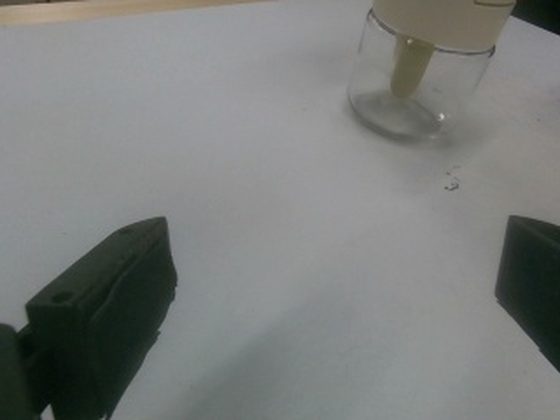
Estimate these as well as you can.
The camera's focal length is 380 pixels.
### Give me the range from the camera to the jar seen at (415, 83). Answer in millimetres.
232mm from the camera.

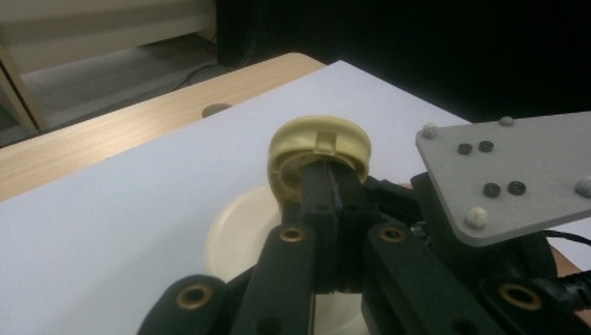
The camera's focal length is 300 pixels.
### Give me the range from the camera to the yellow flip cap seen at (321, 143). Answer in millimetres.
100mm from the camera.

